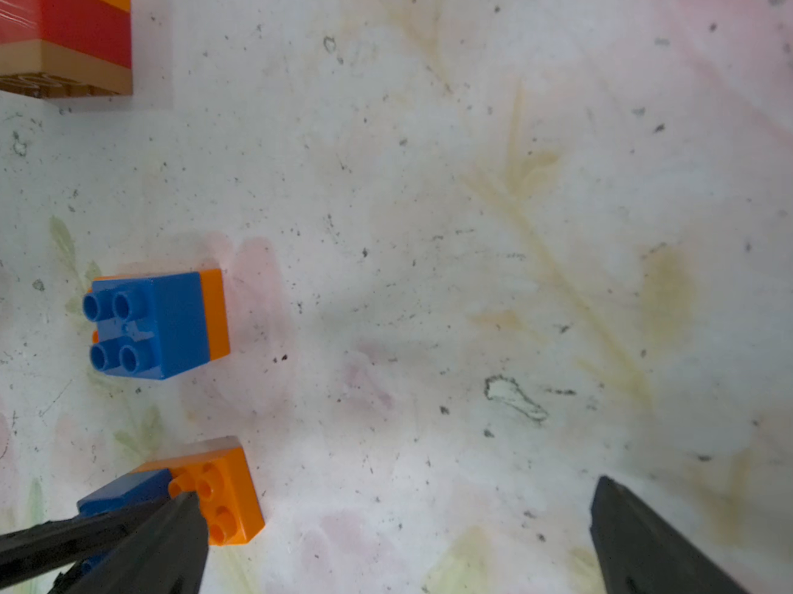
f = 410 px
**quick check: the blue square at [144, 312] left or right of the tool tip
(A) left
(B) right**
A

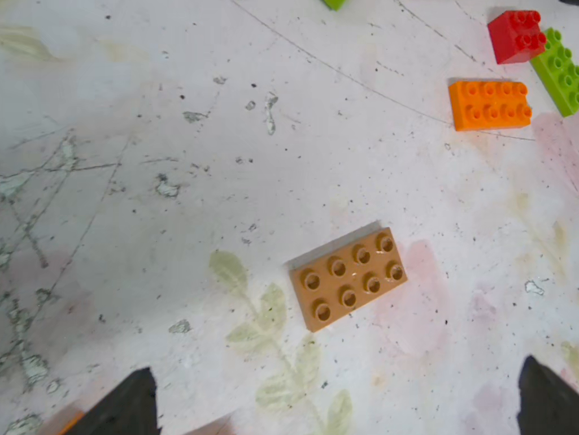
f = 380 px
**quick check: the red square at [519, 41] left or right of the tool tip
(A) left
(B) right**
B

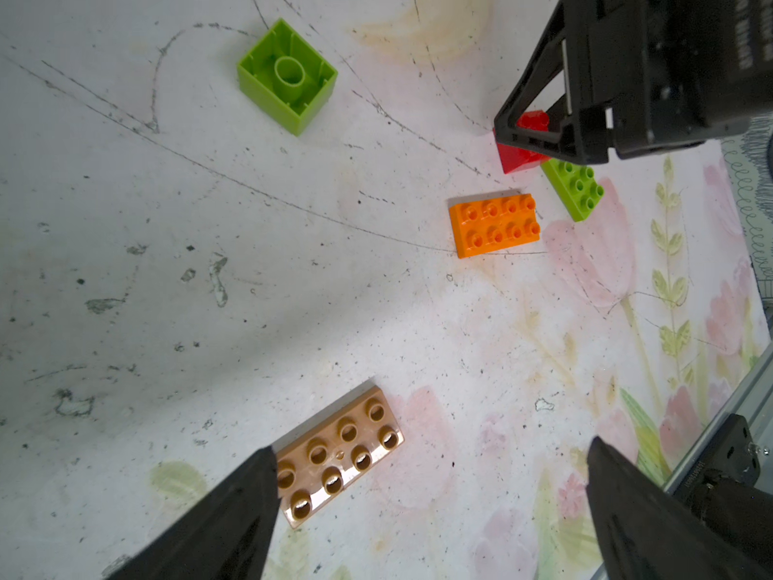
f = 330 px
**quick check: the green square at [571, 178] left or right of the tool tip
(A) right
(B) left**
A

